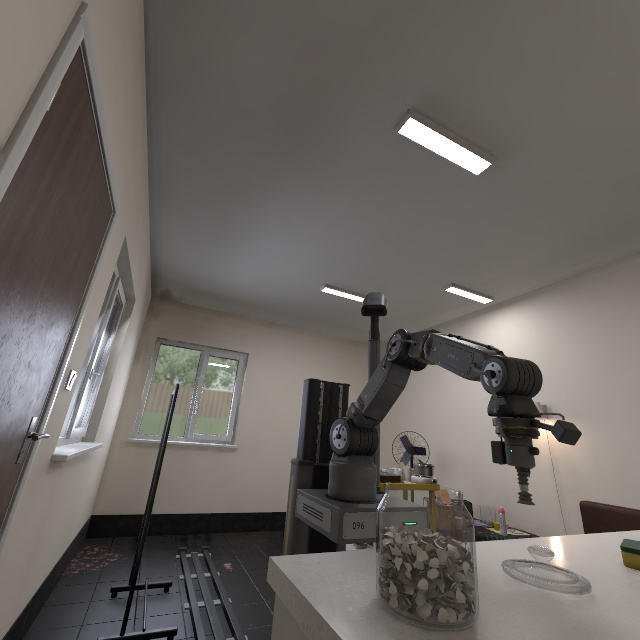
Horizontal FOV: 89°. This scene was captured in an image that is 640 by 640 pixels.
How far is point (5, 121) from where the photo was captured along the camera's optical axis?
629 millimetres

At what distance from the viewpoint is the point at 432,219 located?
7.585 ft

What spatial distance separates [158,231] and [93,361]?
117.3 centimetres

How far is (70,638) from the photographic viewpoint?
1715mm

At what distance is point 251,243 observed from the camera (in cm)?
277.8

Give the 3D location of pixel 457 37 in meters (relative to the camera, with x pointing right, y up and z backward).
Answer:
(0.541, 1.111, -1.281)

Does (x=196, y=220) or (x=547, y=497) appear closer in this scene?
(x=196, y=220)

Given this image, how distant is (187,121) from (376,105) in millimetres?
984

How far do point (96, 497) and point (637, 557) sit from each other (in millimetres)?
4176

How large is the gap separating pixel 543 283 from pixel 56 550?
4.254 metres

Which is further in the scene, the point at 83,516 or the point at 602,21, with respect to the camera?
the point at 83,516

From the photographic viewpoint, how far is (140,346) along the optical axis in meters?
3.866

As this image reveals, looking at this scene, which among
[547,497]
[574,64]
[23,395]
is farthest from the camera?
[547,497]

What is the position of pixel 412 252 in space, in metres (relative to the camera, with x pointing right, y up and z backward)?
(0.774, 0.565, -2.724)

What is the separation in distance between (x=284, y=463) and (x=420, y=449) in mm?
1781

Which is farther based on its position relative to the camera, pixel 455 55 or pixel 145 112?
pixel 145 112

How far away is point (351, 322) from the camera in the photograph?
14.556ft

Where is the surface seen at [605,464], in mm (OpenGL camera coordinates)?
(2107, -1066, -2404)

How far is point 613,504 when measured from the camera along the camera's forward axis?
2316 mm

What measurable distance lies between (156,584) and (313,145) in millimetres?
3037

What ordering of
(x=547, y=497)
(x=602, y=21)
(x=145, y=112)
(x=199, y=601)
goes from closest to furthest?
(x=602, y=21) → (x=145, y=112) → (x=199, y=601) → (x=547, y=497)

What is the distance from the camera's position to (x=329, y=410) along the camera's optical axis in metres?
1.194

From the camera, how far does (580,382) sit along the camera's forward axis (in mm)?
2660
